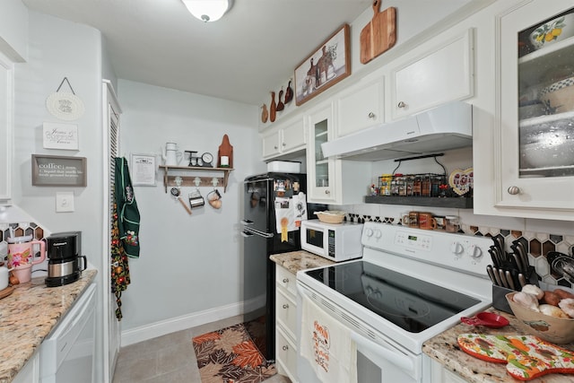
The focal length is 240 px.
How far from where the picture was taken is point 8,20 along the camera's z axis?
1.29 meters

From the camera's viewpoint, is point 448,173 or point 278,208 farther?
point 278,208

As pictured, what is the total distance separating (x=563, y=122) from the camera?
0.80 m

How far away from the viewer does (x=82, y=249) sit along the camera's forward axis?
1.58 metres

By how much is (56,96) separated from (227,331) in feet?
8.01

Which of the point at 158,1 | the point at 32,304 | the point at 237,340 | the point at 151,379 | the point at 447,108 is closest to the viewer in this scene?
the point at 447,108

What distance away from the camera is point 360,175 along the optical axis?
1.83m

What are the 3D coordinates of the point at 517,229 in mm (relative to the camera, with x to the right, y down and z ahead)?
(1084, 177, 1120)

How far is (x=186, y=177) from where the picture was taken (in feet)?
8.51

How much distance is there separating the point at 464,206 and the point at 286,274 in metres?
1.18

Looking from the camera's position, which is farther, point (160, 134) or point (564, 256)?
point (160, 134)

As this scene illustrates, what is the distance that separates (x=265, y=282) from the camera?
2043 millimetres

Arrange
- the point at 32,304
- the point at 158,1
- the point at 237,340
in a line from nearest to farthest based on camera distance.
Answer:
the point at 32,304, the point at 158,1, the point at 237,340

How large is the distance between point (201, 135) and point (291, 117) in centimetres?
108

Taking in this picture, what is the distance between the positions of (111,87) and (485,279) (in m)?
2.60

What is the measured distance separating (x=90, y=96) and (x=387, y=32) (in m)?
1.88

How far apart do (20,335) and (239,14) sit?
188 cm

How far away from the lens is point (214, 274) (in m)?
2.75

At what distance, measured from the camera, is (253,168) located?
299 centimetres

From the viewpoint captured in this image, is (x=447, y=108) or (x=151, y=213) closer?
(x=447, y=108)

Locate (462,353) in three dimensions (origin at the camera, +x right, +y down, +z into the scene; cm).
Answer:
(57, 53, 77)

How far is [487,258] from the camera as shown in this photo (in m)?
1.16

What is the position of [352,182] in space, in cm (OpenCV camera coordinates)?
(49, -7, 178)
